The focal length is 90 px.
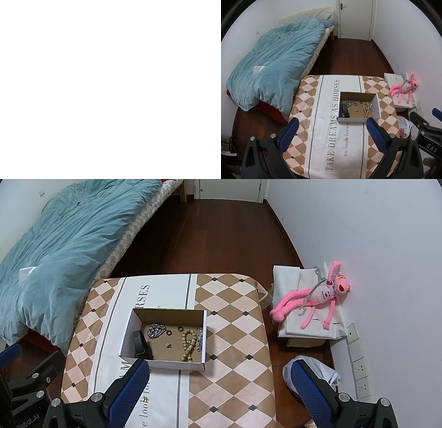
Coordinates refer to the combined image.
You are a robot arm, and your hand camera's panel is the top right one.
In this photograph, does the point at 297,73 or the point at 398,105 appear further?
the point at 398,105

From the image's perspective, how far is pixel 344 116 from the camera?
0.344m

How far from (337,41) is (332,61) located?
971 mm

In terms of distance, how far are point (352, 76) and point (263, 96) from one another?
0.522 m

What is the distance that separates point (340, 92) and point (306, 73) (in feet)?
1.148

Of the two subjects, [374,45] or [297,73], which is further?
[374,45]

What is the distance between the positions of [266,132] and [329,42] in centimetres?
218.0

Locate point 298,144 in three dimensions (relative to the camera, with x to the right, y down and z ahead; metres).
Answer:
(-0.152, 0.229, 0.311)

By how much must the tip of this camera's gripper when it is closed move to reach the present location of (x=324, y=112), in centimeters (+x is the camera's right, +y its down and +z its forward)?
(-3.4, 5.5, 26.4)

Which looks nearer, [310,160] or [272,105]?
[310,160]

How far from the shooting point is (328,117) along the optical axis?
38.1cm

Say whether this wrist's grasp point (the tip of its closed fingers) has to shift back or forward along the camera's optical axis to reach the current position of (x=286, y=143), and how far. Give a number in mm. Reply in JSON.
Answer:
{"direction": "back", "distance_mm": 64}

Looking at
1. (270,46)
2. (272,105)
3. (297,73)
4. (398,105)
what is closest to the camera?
(272,105)

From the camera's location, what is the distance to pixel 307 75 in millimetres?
540

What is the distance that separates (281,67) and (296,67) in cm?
9.2

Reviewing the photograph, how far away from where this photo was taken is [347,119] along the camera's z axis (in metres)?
0.324

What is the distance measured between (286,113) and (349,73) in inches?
39.46

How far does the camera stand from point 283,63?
0.399 meters

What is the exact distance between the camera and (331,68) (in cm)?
123.6

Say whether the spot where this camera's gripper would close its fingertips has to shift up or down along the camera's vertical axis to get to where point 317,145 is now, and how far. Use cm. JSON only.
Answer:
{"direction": "down", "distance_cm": 18.6}

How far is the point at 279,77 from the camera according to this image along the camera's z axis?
1.186 feet

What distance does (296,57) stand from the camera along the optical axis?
47.4cm

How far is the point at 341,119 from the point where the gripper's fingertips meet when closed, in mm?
212

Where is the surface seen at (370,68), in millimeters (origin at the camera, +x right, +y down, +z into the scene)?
(616, -416, 1222)

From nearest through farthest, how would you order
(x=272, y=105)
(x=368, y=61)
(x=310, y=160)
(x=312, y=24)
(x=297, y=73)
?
(x=310, y=160)
(x=272, y=105)
(x=297, y=73)
(x=312, y=24)
(x=368, y=61)

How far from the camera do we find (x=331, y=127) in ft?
1.159

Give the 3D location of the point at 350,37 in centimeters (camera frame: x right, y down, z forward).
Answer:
(50.0, -152.4, 185.9)
